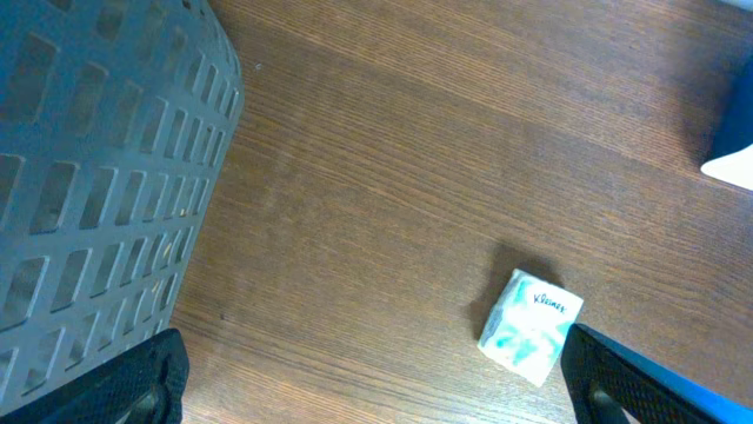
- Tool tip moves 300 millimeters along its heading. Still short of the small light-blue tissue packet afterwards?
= No.
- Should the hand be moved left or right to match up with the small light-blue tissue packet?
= right
